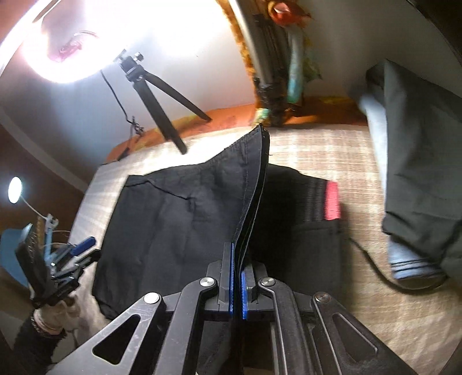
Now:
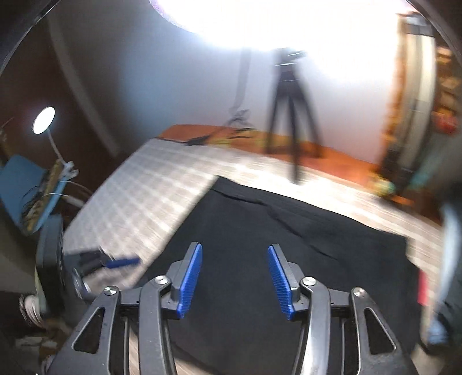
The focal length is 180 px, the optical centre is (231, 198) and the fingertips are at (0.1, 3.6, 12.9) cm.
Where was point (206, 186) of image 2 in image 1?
[121, 187]
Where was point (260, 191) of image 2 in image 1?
[153, 172]
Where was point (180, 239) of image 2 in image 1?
[110, 231]
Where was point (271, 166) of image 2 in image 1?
[166, 149]
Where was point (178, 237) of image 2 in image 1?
[108, 229]
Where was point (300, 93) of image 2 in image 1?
[153, 84]
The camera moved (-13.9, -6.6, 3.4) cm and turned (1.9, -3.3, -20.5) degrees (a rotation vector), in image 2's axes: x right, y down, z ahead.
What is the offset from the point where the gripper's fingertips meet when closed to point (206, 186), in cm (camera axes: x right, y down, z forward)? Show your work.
Same point in image 1: (121, 187)
Lens distortion: too large to triangulate
Depth by eye ≈ 33.1 cm
Right of the camera ≈ -4.8 cm
Down from the camera ≈ -2.2 cm
From the fingertips = (right, down, depth) - fingertips = (-4.8, -2.2, 33.1) - (0.1, 3.6, 12.9) = (-4.9, -5.8, 20.2) cm
Would closing now pinch that exact spot? no
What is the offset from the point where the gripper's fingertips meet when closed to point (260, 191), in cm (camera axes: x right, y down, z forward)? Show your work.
Same point in image 1: (153, 172)
Lens distortion: small
With the camera's turn undone = (153, 172) rotated by (-1.9, 3.3, 20.5) degrees = (178, 155)
Parallax in x = 178 - 260 = -82 px
Pixels from centre = 178 - 231 = -53 px
Depth = (focal length × move right - pixels from centre × move ahead) / parallax = (180 × (-13.9) - (-53) × 3.4) / (-82) = (-2502 - (-180.2)) / (-82) = -2321.8 / (-82) = 28.3 cm
Right of the camera = (x - centre x) × depth / focal length = (260 - 231) × 28.3 / 180 = 4.6 cm
Down from the camera = (y - centre y) × depth / focal length = (191 - 198) × 28.3 / 180 = -1.1 cm
From the fingertips = (right, down, depth) - fingertips = (4.6, -1.1, 28.3) - (0.1, 3.6, 12.9) = (4.5, -4.7, 15.4) cm
Would closing now pinch that exact spot? no
